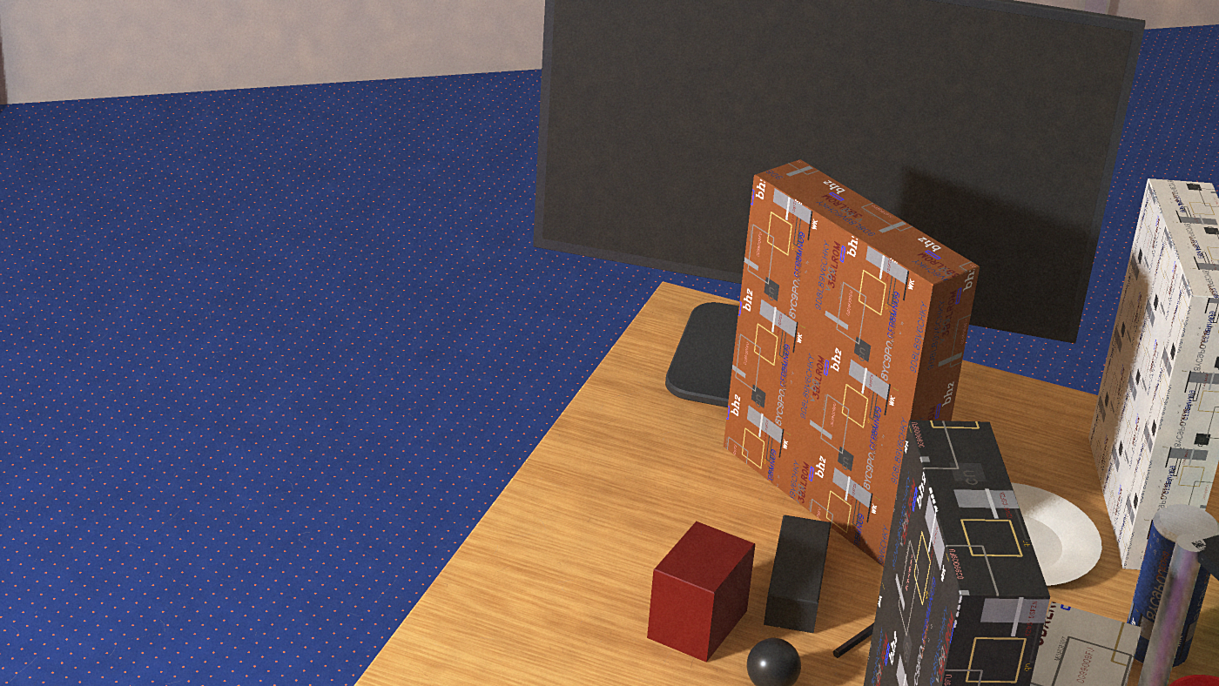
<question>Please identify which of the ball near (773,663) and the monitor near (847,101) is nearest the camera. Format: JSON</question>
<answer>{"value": "ball"}</answer>
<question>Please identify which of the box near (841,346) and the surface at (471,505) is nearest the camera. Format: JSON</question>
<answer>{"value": "box near (841,346)"}</answer>
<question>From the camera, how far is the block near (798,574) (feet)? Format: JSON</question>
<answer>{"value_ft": 5.7}</answer>
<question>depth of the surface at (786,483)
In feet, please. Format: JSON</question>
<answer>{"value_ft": 6.1}</answer>
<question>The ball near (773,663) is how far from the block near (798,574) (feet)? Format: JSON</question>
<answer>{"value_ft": 0.4}</answer>
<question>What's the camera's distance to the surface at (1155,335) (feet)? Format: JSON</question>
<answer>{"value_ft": 5.8}</answer>
